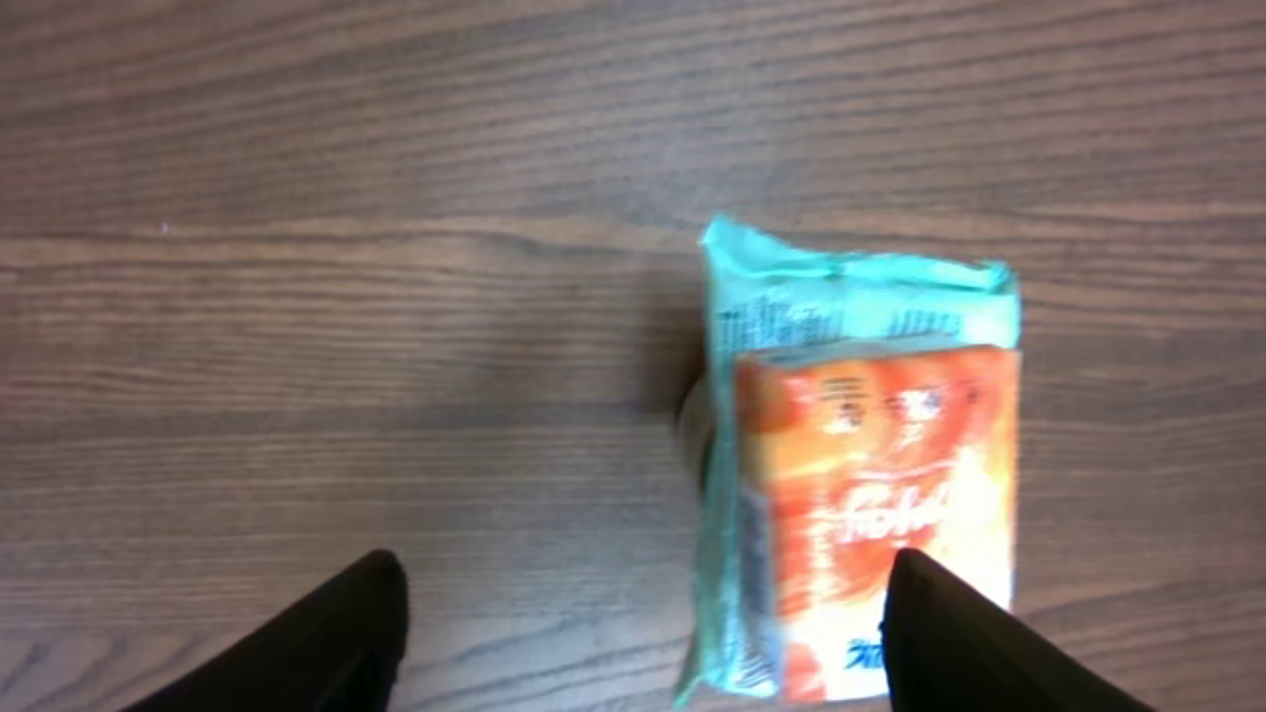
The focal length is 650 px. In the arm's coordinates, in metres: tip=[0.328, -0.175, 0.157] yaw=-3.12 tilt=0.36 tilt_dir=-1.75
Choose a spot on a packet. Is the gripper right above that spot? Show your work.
Packet: at (885, 307)
Spot straight below the gripper: (601, 401)
Error right in the image ≈ 0.062 m
Error up in the image ≈ 0.041 m
Image right, in the arm's axes = (cos(yaw), sin(yaw)) = (cos(-3.12), sin(-3.12)) = (-1.000, -0.022)
Image up, in the arm's axes = (-sin(yaw), cos(yaw)) = (0.022, -1.000)
Move = error right * image right + error up * image up = 0.062 * (-1.000, -0.022) + 0.041 * (0.022, -1.000) = (-0.061, -0.042) m
Target = tip + move = (0.328, -0.175) + (-0.061, -0.042) = (0.267, -0.217) m
Distance to move = sqrt((-0.061)^2 + (-0.042)^2) = 0.074 m
Lined up (within 0.02 m)? 0.074 >= 0.02, so no
